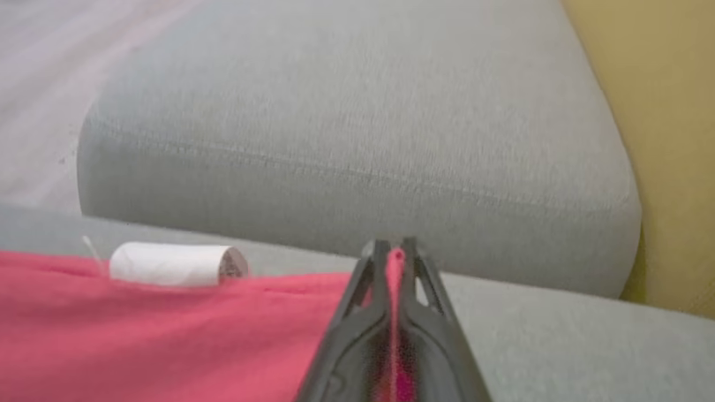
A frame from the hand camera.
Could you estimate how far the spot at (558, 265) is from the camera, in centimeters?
about 37.6 centimeters

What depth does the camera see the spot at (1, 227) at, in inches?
about 10.8 inches

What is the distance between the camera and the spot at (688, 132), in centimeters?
about 37.6 centimeters

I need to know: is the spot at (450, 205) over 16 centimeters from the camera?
yes

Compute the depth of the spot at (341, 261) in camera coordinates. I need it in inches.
about 11.2 inches

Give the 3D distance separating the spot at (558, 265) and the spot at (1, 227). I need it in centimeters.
about 41.2 centimeters

